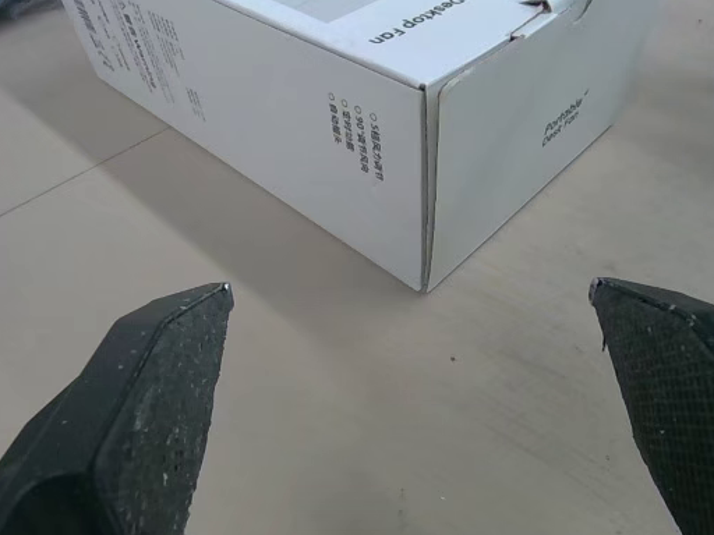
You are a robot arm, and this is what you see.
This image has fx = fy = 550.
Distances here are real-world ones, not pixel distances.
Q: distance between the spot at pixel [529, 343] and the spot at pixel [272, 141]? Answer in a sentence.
I get 4.6 inches.
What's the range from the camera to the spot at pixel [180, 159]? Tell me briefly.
10.3 inches, roughly.
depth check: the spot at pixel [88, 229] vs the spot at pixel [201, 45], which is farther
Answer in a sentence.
The spot at pixel [88, 229] is farther.
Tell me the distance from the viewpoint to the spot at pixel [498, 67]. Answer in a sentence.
I'd estimate 5.9 inches.
